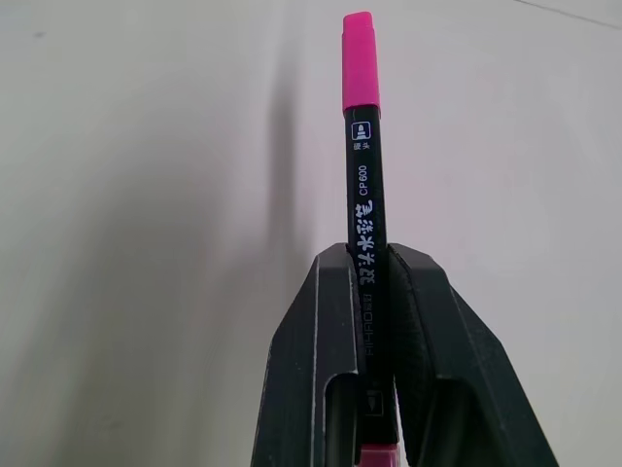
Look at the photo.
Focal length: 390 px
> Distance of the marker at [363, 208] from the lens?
about 91mm
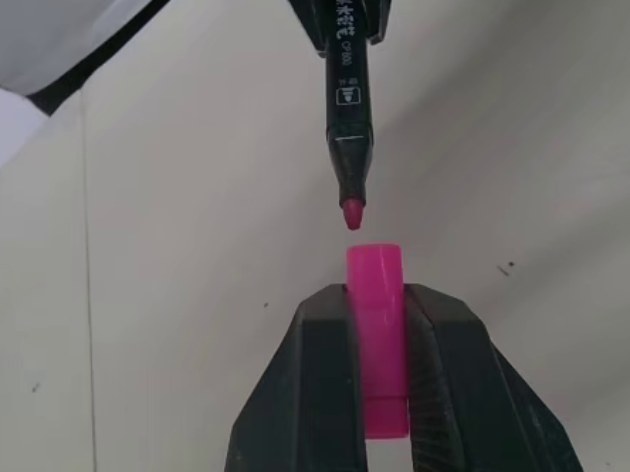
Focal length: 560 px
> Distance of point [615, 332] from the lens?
about 160mm
